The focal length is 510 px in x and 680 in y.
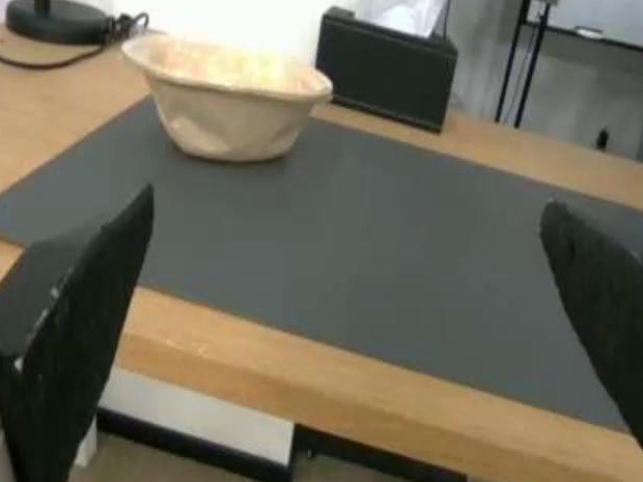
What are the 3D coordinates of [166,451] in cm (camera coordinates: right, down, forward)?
(-39.9, 40.5, 128.9)

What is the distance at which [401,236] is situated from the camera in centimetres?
45.7

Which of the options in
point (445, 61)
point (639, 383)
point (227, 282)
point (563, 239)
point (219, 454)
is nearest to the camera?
point (639, 383)

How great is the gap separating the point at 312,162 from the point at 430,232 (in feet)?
0.487

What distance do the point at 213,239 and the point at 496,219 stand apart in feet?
1.003

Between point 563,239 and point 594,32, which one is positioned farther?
point 594,32

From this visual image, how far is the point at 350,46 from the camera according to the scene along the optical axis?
2.375ft

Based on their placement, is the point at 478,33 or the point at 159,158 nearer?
the point at 159,158

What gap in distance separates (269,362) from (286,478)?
1.031m

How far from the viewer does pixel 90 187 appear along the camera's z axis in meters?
0.409

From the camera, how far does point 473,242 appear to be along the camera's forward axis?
480mm

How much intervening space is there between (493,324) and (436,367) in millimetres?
74

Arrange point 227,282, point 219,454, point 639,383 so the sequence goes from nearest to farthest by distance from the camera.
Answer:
point 639,383 < point 227,282 < point 219,454

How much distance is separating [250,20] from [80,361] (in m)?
0.853

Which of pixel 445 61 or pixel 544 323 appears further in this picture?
pixel 445 61

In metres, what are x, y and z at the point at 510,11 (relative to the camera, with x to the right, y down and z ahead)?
(1.063, -0.969, 2.822)

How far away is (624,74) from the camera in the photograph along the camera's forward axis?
2739 millimetres

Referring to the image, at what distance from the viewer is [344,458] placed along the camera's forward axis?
139.8cm

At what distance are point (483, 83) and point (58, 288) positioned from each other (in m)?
3.114

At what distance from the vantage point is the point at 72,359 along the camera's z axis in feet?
0.297

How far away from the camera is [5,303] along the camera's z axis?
8.4 cm

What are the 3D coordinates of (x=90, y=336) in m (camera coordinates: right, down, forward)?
(-0.045, 0.014, 0.097)

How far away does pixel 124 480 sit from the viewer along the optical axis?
1.206 meters
